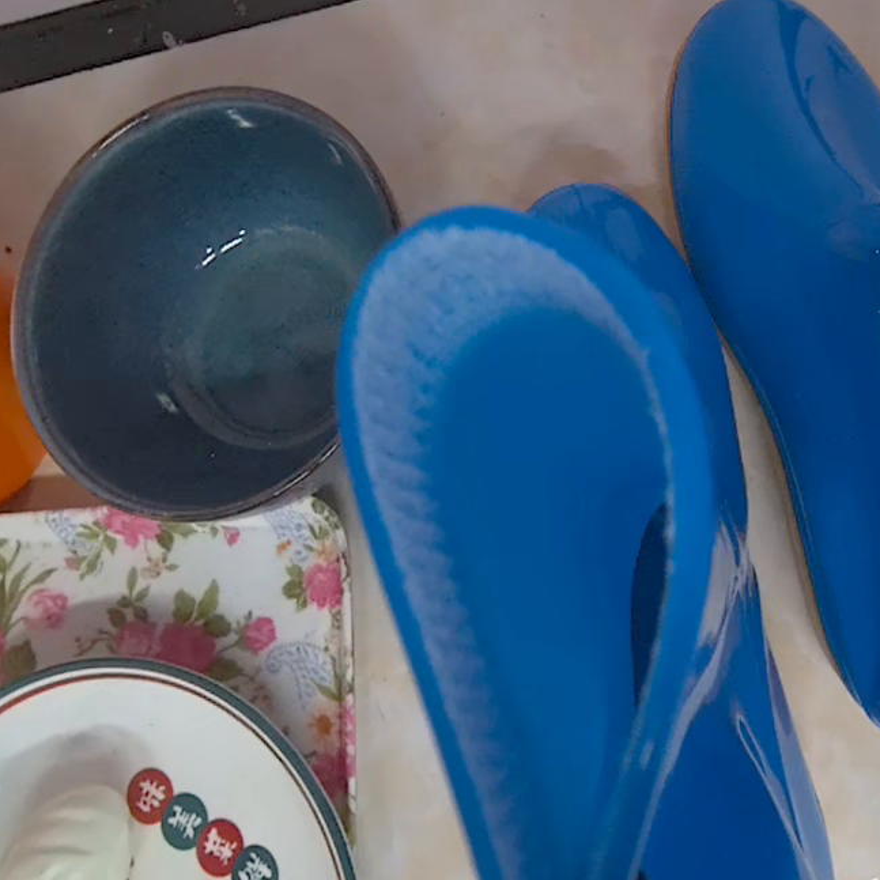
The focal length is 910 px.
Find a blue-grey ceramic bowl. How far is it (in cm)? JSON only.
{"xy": [211, 231], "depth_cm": 34.3}
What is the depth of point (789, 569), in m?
0.32
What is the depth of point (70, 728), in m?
0.34
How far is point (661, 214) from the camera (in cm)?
35.1
